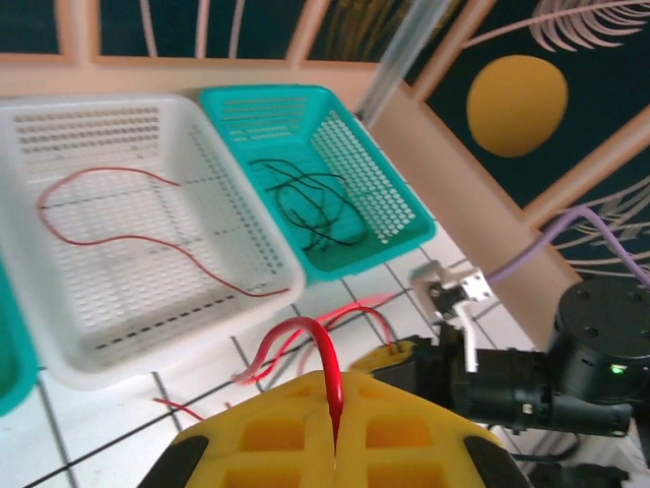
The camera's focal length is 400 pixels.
Which has the larger depth value, the spot at pixel (x=312, y=86) or the spot at pixel (x=151, y=138)?
=> spot at pixel (x=312, y=86)
Between the spot at pixel (x=155, y=383) and the spot at pixel (x=646, y=383), which is at greater depth?
=> spot at pixel (x=155, y=383)
depth check: the spot at pixel (x=402, y=82) vs the spot at pixel (x=587, y=55), which is farther
=> spot at pixel (x=402, y=82)
Depth of the spot at pixel (x=631, y=170) from the viewer (cm)? Leave out the unit.
=> 61.8
What distance separates the spot at pixel (x=312, y=86) from the spot at pixel (x=151, y=138) (cm)? Leave out the unit.
=> 29.2
Between the spot at pixel (x=155, y=383) and the spot at pixel (x=402, y=82), what's the distance (cm)? Leave out the unit.
=> 76.9
